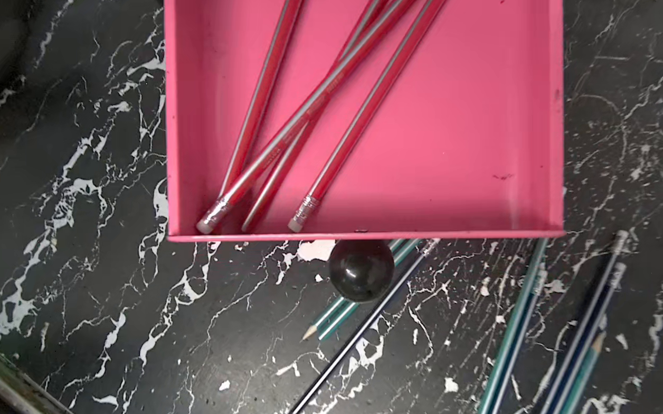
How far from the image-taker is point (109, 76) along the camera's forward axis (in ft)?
1.277

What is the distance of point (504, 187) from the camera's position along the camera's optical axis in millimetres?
167

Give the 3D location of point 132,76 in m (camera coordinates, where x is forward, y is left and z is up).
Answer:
(0.383, 0.186, 0.115)

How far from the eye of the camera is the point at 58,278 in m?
0.352

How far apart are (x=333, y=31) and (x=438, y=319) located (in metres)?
0.203

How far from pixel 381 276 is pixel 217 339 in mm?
205

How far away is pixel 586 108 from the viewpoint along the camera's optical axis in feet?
0.909

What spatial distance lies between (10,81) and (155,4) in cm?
16.0

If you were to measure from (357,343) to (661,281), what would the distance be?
241mm

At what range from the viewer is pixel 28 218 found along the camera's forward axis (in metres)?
0.373

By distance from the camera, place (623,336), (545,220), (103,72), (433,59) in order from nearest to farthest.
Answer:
(545,220) → (433,59) → (623,336) → (103,72)

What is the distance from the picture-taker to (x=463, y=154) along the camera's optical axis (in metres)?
0.172

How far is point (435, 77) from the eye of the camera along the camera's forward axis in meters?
0.177

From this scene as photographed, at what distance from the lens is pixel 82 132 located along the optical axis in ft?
1.250

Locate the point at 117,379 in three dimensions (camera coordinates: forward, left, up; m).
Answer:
(0.318, 0.175, -0.137)

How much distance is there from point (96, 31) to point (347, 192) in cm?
35.9

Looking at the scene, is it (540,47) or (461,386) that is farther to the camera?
(461,386)

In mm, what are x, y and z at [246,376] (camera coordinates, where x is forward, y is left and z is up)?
(294, 67, -130)

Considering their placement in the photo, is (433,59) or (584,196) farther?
(584,196)

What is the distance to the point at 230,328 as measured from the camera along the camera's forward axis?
1.003 feet

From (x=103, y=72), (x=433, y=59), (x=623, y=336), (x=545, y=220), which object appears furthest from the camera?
(x=103, y=72)

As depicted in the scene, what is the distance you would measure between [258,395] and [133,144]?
0.796 feet

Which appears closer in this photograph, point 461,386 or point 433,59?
point 433,59
